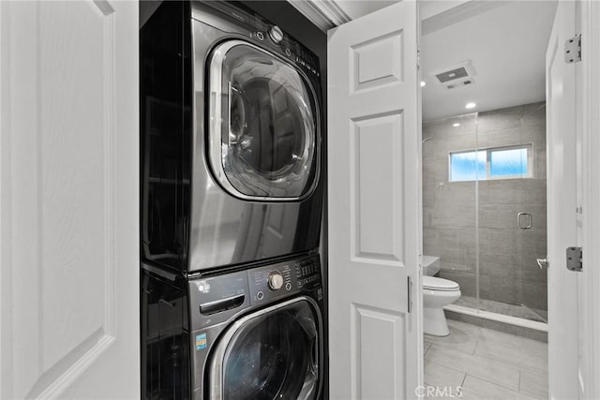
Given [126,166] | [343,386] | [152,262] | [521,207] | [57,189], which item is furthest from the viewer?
[521,207]

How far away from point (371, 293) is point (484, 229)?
2880mm

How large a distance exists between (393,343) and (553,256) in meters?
0.87

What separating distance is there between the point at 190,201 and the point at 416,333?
100cm

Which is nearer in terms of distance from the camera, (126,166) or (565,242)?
(126,166)

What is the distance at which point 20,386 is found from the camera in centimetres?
28

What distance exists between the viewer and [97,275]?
1.44 feet

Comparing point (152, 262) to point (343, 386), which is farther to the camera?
point (343, 386)

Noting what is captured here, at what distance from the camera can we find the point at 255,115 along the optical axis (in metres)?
1.05

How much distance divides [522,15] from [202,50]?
6.28 feet

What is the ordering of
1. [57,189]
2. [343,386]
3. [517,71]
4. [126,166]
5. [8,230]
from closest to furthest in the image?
[8,230]
[57,189]
[126,166]
[343,386]
[517,71]

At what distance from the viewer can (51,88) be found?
13.1 inches

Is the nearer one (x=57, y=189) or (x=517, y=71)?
(x=57, y=189)

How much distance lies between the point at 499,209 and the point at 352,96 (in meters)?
2.97

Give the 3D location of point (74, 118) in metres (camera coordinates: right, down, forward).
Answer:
(-0.30, -0.11, 0.38)

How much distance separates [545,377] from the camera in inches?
83.4

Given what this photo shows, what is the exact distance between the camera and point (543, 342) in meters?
2.66

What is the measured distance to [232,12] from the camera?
0.96m

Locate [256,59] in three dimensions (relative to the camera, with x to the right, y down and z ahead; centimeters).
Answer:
(-16, -50, 103)

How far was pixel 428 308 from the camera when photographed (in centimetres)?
287

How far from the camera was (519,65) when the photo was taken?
90.9 inches

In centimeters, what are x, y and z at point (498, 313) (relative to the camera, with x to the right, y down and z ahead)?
(216, 124, 313)

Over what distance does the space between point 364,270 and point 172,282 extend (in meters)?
0.79
